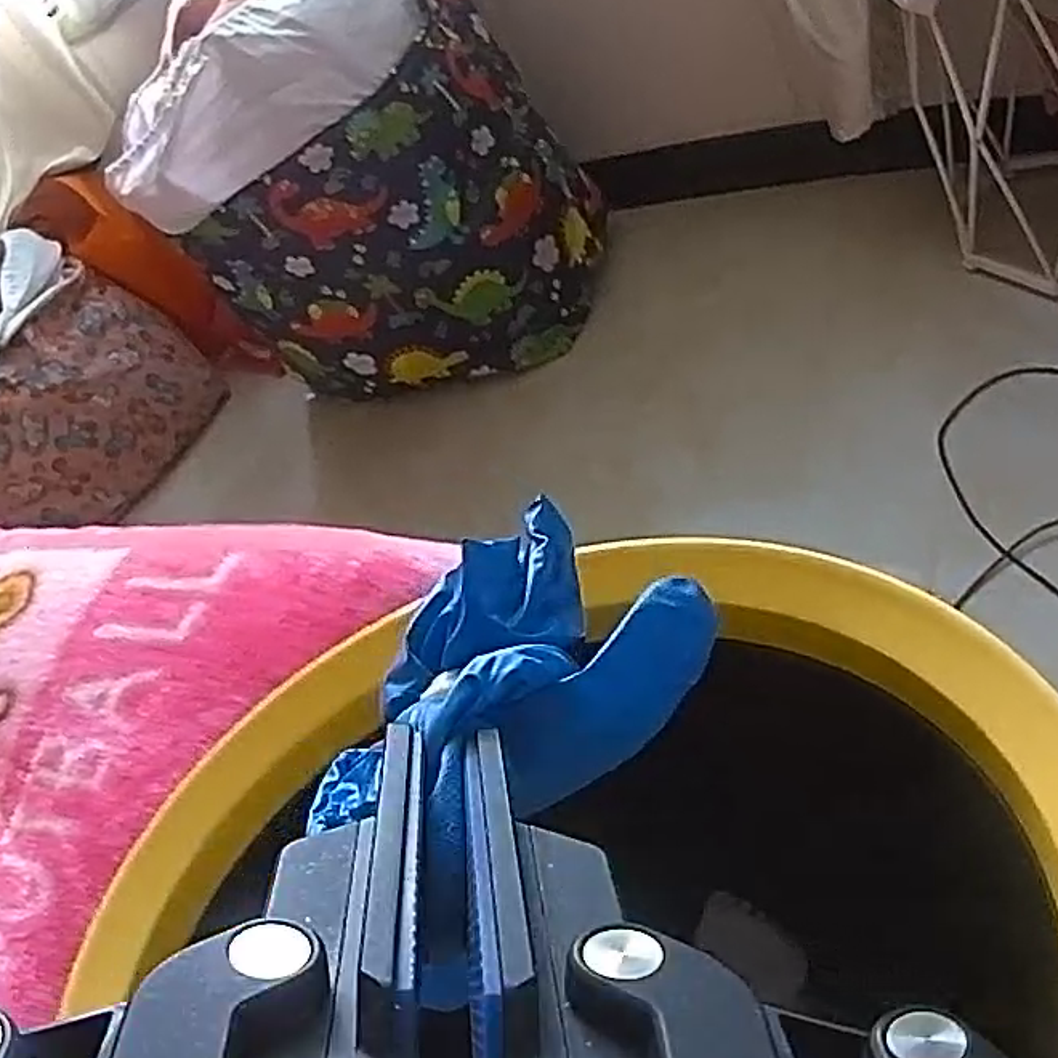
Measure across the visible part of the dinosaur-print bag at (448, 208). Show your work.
Real size ≈ 49.8 cm
Edge pixels: (299, 377), (535, 111)
Size in the image = √((535 - 299)² + (377 - 111)²) = 356 px
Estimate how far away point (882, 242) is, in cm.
116.2
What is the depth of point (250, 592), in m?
0.39
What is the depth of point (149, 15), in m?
1.53
